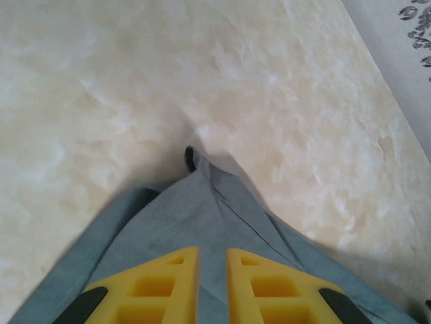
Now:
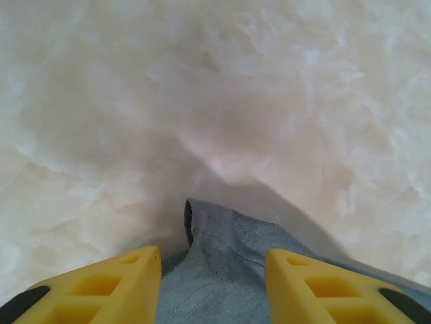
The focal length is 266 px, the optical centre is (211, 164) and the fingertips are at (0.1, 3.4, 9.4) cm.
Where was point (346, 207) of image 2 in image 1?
[276, 178]
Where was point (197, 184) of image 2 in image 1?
[192, 138]
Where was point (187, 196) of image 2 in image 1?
[187, 144]
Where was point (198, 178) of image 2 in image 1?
[193, 134]
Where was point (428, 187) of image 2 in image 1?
[322, 178]
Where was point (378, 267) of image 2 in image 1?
[287, 222]
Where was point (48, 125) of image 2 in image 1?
[105, 71]
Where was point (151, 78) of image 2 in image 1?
[178, 62]
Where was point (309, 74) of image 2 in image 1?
[269, 89]
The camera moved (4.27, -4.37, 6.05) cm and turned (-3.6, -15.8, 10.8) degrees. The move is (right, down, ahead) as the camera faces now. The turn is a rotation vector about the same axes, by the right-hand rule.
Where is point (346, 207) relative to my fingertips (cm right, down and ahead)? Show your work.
Match in image 1: (276, 178)
Lens distortion: small
With the camera's turn undone = (276, 178) rotated by (3.6, 15.8, -10.8) degrees = (361, 141)
Disparity in y = 141 − 207 = -66 px
Pixels from centre = 141 − 164 = -23 px
Depth = (focal length × move down − pixels from centre × move ahead) ÷ disparity = (266 × (-4.37) − (-23) × 6.05) ÷ (-66) = (-1162.42 − (-139.15)) ÷ (-66) = -1023.27 ÷ (-66) = 15.5 cm
Right of the camera = (x − centre x) × depth ÷ focal length = (346 − 211) × 15.5 ÷ 266 = 7.9 cm
Down from the camera = (y − centre y) × depth ÷ focal length = (207 − 164) × 15.5 ÷ 266 = 2.5 cm
Offset = (right, down, depth) − fingertips = (7.9, 2.5, 15.5) − (0.1, 3.4, 9.4) = (7.8, -0.9, 6.1) cm
Between the fingers? no
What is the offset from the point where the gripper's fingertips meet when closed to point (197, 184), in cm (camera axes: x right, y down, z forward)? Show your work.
Match in image 1: (192, 138)
Lens distortion: small
With the camera's turn undone = (192, 138) rotated by (3.6, 15.8, -10.8) degrees = (260, 118)
Disparity in y = 118 − 184 = -66 px
Pixels from centre = 118 − 164 = -46 px
Depth = (focal length × move down − pixels from centre × move ahead) ÷ disparity = (266 × (-4.37) − (-46) × 6.05) ÷ (-66) = (-1162.42 − (-278.3)) ÷ (-66) = -884.12 ÷ (-66) = 13.4 cm
Right of the camera = (x − centre x) × depth ÷ focal length = (197 − 211) × 13.4 ÷ 266 = -0.7 cm
Down from the camera = (y − centre y) × depth ÷ focal length = (184 − 164) × 13.4 ÷ 266 = 1.0 cm
Offset = (right, down, depth) − fingertips = (-0.7, 1.0, 13.4) − (0.1, 3.4, 9.4) = (-0.8, -2.4, 4.0) cm
Between the fingers? no
